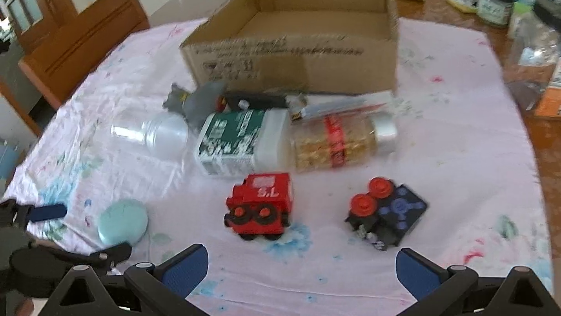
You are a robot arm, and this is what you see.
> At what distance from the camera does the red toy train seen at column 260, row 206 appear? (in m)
Roughly 0.224 m
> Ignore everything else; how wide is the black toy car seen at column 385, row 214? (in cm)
Roughly 4.6 cm
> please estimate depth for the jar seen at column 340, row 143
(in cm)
Roughly 23.9 cm
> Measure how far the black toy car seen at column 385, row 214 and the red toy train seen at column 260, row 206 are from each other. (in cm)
Roughly 9.5 cm
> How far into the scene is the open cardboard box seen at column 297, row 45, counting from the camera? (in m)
Roughly 0.277 m
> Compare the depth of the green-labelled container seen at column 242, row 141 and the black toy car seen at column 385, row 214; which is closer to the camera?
The black toy car
